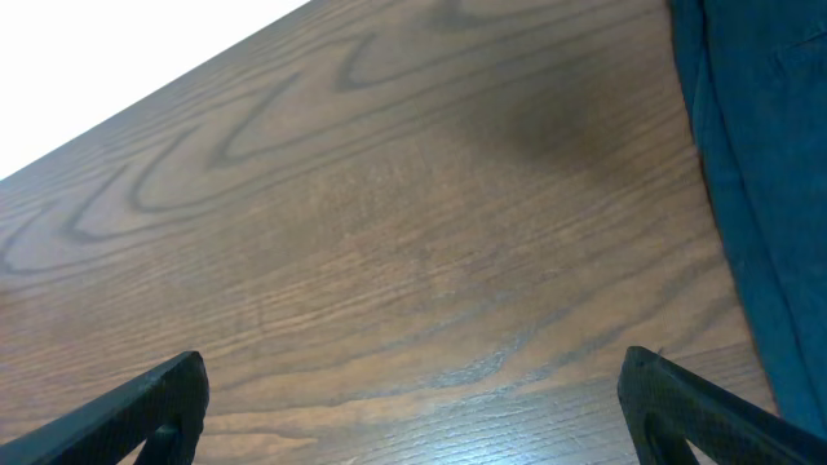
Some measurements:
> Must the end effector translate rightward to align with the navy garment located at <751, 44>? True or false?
True.
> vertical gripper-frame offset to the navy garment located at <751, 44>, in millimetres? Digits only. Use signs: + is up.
70
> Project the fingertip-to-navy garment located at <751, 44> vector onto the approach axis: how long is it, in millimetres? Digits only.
185
